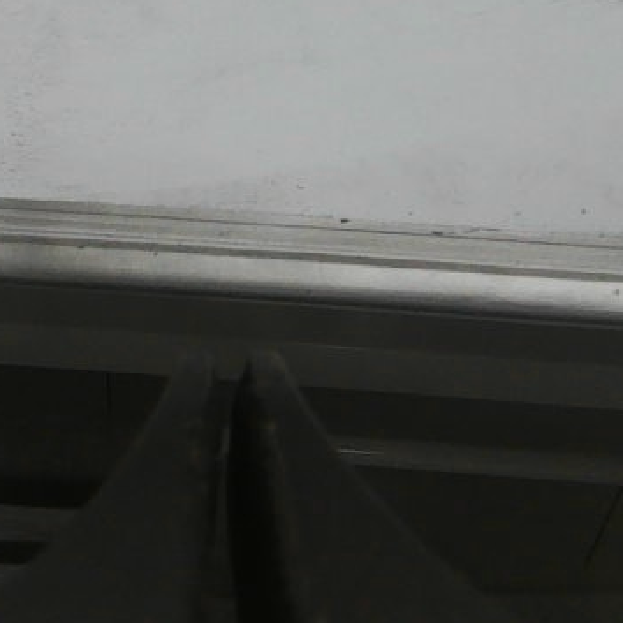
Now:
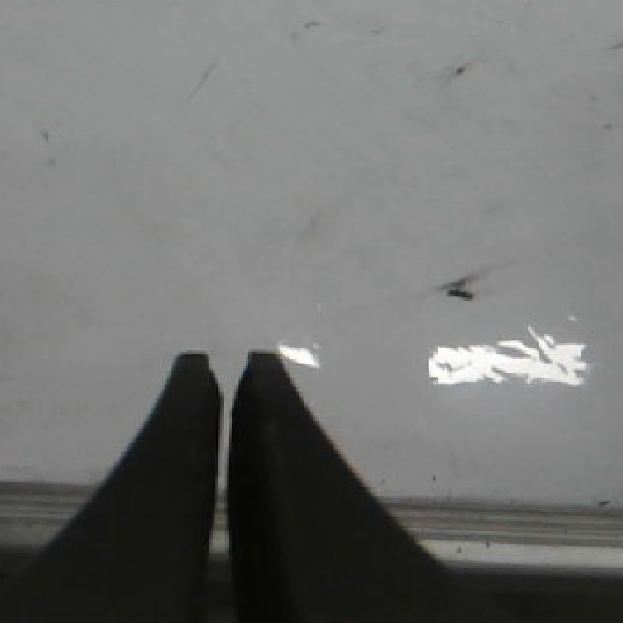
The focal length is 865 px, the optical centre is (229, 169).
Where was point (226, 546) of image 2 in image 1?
on the gripper
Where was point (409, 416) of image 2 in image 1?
[553, 137]
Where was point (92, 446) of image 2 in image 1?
[157, 163]
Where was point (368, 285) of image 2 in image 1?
out of view
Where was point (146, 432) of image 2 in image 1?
on the gripper
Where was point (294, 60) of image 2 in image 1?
out of view
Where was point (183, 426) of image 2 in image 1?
on the gripper
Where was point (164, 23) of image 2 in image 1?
out of view
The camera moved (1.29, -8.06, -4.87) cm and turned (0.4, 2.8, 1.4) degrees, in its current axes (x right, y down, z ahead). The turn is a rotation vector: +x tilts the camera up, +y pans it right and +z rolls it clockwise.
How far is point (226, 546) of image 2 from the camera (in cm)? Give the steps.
Match in image 1: it moves with the camera, so can't triangulate
Depth by eye ≈ 10.4 cm
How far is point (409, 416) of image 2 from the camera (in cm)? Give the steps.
Match in image 1: (553, 137)
Lens distortion: small
Corrected for the turn = (553, 137) rotated by (-0.4, -2.8, -1.4) degrees = (505, 136)
Disparity in y = 136 - 416 = -280 px
Pixels from centre = 136 - 169 = -33 px
Depth = (focal length * move down - pixels from centre * move ahead) / disparity = (865 * (-8.06) - (-33) * (-4.87)) / (-280) = (-6971.9 - 160.71) / (-280) = -7132.61 / (-280) = 25.5 cm
